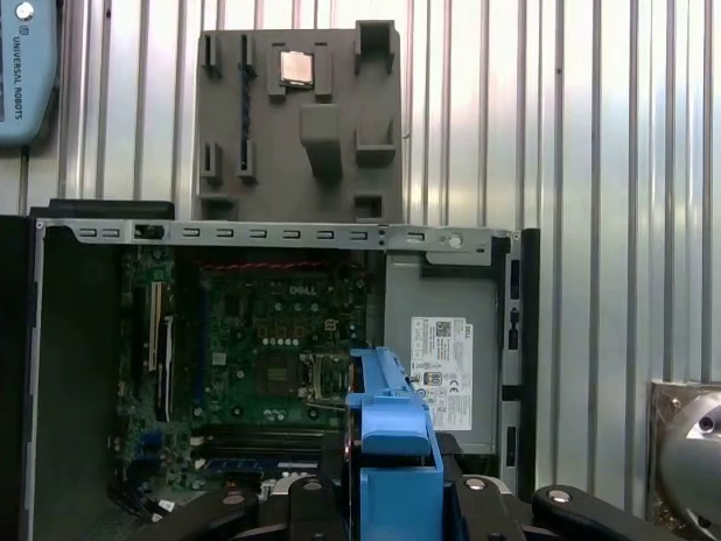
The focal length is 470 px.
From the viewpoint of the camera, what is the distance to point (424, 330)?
1.046 feet

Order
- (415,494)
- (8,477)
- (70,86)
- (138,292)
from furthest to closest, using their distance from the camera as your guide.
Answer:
1. (70,86)
2. (138,292)
3. (8,477)
4. (415,494)

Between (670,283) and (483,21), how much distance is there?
1.123ft

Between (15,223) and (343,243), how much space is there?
0.22 m

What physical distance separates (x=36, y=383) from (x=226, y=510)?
27.4cm

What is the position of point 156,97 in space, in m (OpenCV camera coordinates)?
(-0.214, -0.182, 0.484)

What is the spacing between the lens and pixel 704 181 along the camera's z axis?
0.49 m

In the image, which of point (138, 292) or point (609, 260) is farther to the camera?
point (609, 260)

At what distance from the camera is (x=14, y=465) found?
296mm

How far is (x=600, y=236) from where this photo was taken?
488 mm

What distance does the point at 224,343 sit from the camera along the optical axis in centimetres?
45.5

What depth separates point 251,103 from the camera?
1.560 ft

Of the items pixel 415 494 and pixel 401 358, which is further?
pixel 401 358

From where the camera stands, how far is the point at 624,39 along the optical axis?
1.633ft

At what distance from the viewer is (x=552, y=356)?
482 mm

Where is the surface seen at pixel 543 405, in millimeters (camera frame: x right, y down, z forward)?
(190, 140, 480)

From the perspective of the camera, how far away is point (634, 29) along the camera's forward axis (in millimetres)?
498

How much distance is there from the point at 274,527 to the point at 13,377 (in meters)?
0.29

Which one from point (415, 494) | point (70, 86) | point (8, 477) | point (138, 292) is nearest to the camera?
point (415, 494)

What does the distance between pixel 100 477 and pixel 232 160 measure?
1.073 feet

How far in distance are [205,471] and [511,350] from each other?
12.41 inches

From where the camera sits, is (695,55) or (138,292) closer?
(138,292)

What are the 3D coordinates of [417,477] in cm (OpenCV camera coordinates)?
(1.5, 5.3, 11.8)
